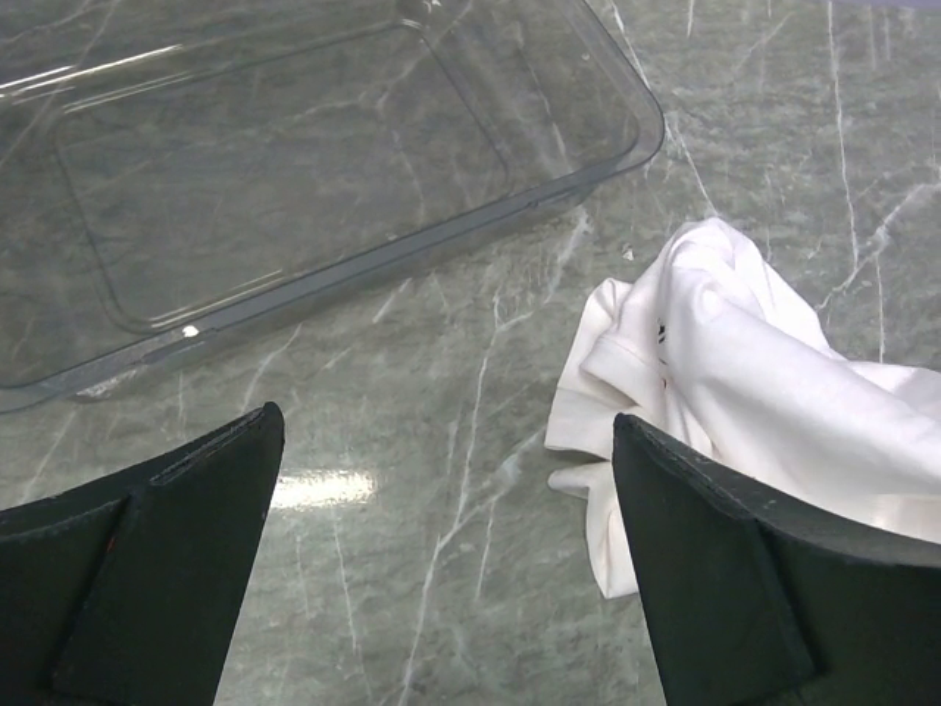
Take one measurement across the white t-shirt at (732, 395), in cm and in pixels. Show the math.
Actual size ≈ 20.8 cm
Endpoints: (547, 427), (911, 366)
Size in pixels = √((911 - 547)² + (427 - 366)²) = 369 px
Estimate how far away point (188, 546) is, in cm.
10.1
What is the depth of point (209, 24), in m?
0.447
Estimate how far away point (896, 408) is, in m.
0.259
